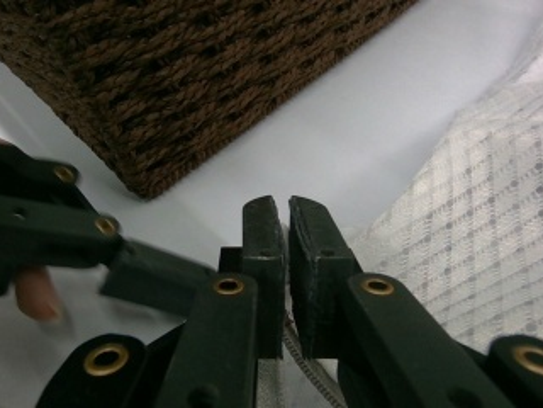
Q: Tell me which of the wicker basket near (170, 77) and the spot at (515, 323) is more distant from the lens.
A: wicker basket near (170, 77)
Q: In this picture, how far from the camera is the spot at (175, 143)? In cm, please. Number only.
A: 16.0
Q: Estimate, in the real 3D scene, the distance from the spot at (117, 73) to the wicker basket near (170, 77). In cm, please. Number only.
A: 2.1
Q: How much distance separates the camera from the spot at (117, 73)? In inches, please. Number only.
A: 4.9
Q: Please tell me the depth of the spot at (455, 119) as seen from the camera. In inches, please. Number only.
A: 7.3
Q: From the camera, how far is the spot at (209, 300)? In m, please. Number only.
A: 0.065
